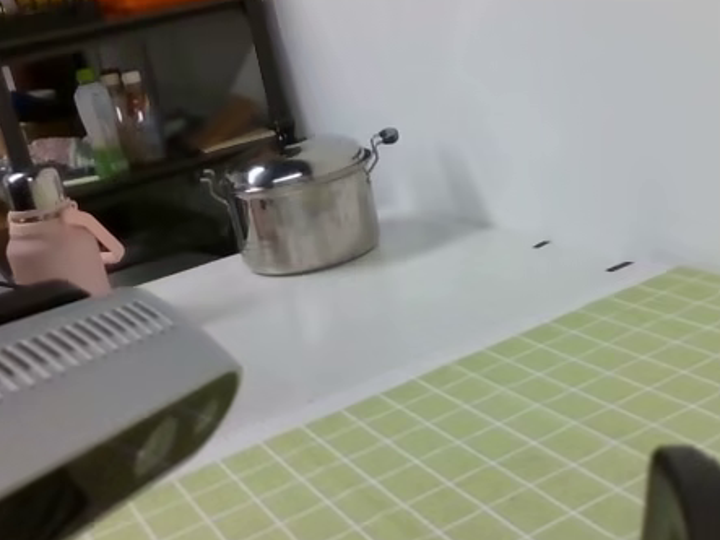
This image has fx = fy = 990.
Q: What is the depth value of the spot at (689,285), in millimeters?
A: About 1010 mm
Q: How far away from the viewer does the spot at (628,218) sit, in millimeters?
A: About 1146 mm
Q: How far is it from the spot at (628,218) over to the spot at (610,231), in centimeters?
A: About 3.9 cm
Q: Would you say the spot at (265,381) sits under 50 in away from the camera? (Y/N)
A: Y
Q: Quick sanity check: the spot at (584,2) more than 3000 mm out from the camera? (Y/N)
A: N
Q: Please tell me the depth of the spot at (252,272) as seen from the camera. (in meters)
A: About 1.431 m
